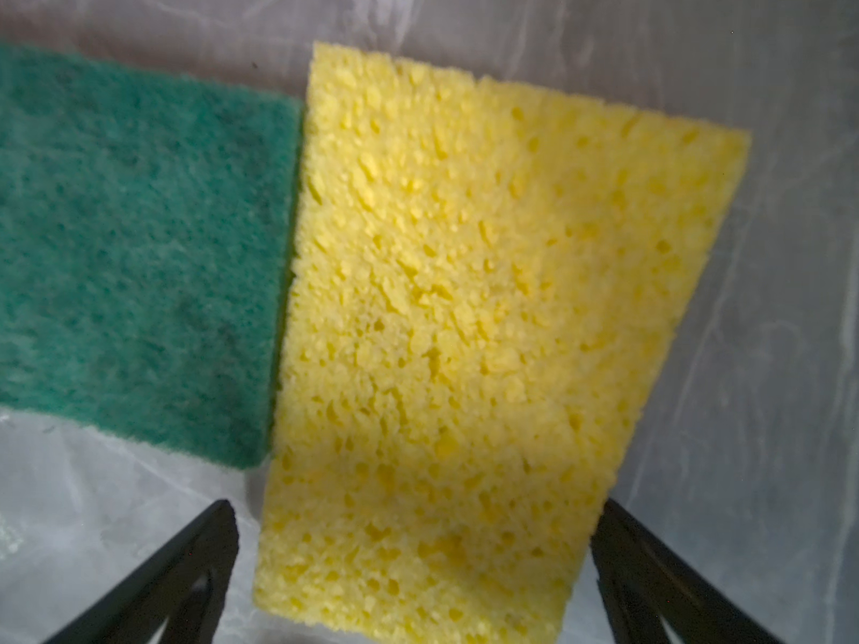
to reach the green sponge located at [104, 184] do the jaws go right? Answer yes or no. no
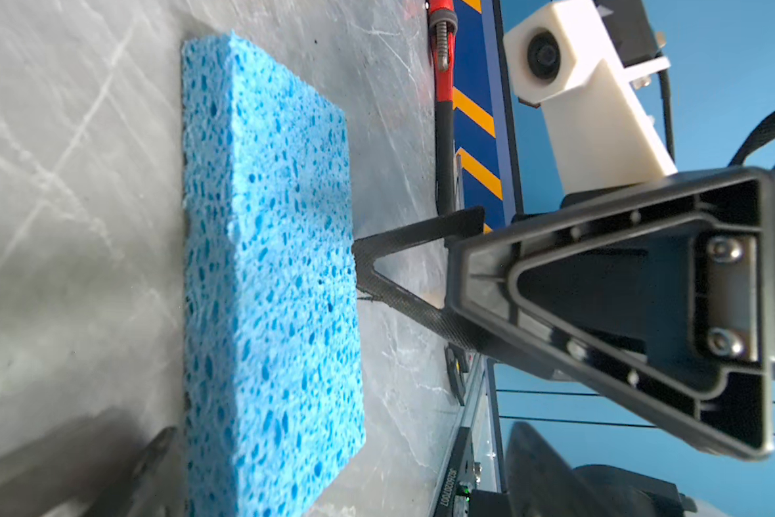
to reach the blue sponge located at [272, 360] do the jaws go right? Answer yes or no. no
